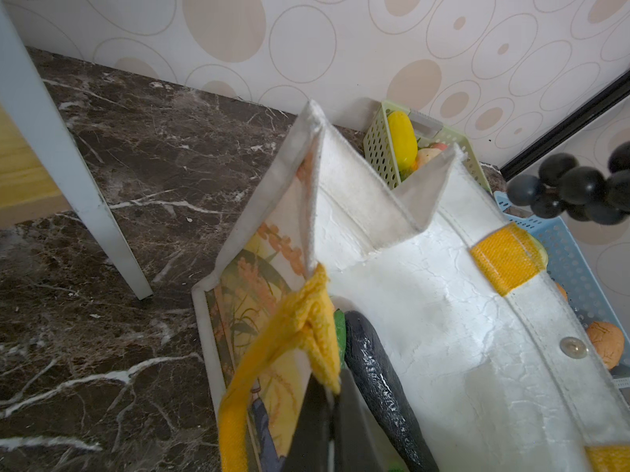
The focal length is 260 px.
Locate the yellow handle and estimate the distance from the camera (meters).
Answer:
(305, 327), 0.077 meters

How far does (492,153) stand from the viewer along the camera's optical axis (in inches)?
26.81

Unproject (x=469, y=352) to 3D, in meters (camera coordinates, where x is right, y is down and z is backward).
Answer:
(0.130, 0.091, -0.212)

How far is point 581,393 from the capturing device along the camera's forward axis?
0.164 metres

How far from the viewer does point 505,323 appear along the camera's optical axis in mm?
189

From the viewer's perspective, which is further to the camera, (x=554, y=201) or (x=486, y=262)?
(x=486, y=262)

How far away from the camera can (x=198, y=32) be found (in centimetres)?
37.5

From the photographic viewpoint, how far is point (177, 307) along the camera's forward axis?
0.273 metres

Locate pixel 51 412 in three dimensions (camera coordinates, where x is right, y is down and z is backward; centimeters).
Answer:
(-20.0, 12.6, -21.1)

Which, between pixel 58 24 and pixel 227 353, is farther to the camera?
pixel 58 24

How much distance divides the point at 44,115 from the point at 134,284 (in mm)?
167

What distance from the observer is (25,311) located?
23.2 centimetres

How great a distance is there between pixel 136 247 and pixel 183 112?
204mm

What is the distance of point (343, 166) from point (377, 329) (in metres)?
0.194

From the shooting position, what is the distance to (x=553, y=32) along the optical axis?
434mm

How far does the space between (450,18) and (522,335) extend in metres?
0.446

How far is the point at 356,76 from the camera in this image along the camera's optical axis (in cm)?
46.0

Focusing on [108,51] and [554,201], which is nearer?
[554,201]
